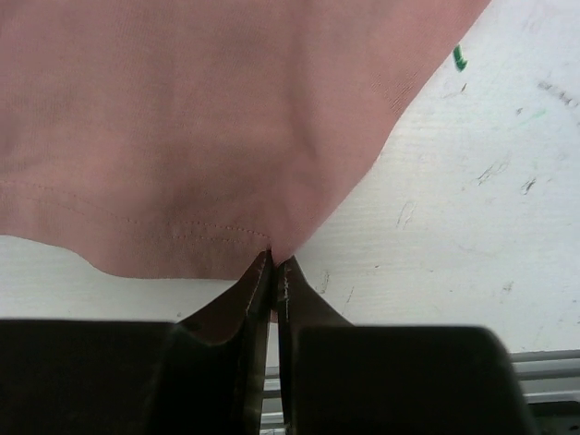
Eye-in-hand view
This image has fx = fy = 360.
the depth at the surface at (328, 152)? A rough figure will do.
13 cm
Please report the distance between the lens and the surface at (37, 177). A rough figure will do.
13 cm
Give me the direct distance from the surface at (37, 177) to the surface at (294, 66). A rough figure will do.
10 cm
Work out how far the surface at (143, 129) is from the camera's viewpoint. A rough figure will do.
12 cm
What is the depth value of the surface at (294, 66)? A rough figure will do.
12 cm
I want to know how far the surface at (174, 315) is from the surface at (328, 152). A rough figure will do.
10 cm
